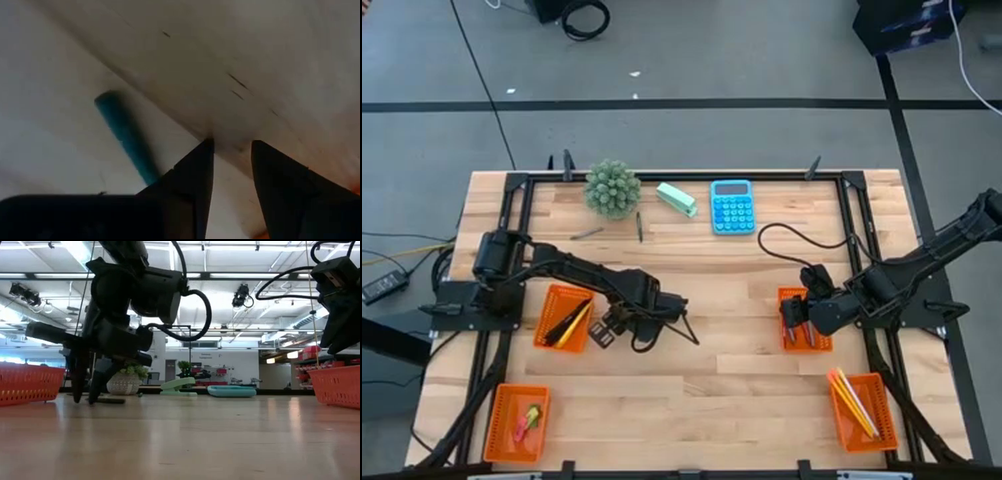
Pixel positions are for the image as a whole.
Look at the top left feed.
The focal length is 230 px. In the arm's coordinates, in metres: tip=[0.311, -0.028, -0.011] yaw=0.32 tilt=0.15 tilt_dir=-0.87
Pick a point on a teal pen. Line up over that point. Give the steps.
Teal pen: at (121, 127)
Spot straight below the gripper: (236, 147)
Gap right in the picture ≈ -0.049 m
Gap up in the picture ≈ 0.017 m
Picture right, in the arm's axes = (cos(yaw), sin(yaw)) = (cos(0.32), sin(0.32)) = (0.949, 0.315)
Picture up, in the arm's axes = (-sin(yaw), cos(yaw)) = (-0.315, 0.949)
Move = gap right * picture right + gap up * picture up = -0.049 * (0.949, 0.315) + 0.017 * (-0.315, 0.949) = (-0.052, 0.001) m
Target = tip + move = (0.311, -0.028) + (-0.052, 0.001) = (0.259, -0.027) m
Distance to move = sqrt((-0.052)^2 + 0.001^2) = 0.052 m
Lined up before the move (within 0.02 m)? 0.052 >= 0.02, so no
